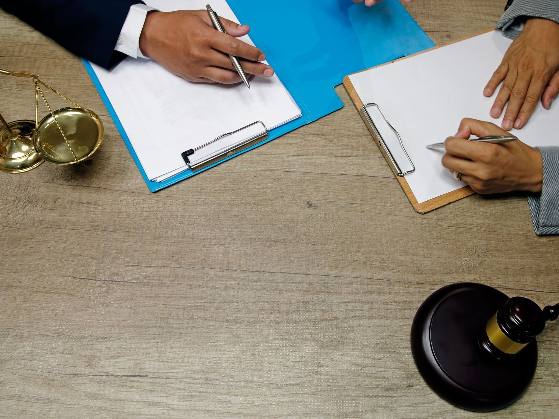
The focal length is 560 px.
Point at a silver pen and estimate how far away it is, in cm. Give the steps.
Location: (479, 139)
Edge pixels: (426, 146), (517, 137)
Apparent span = √((517 − 426)² + (146 − 137)²) = 91 px
Actual span ≈ 12.2 cm
Depth = focal length × actual span ÷ apparent span = 560 × 12.2 ÷ 91 = 75.1 cm
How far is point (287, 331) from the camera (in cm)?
68.6
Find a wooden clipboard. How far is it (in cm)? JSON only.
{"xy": [465, 189], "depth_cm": 77.7}
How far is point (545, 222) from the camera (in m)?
0.751
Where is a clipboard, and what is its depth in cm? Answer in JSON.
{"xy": [401, 153], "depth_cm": 78.7}
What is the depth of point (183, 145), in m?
0.779
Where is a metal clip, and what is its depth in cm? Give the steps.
Location: (226, 150)
Edge pixels: (186, 164), (267, 129)
Apparent span = √((267 − 186)² + (164 − 129)²) = 88 px
Actual span ≈ 12.2 cm
Depth = focal length × actual span ÷ apparent span = 560 × 12.2 ÷ 88 = 77.6 cm
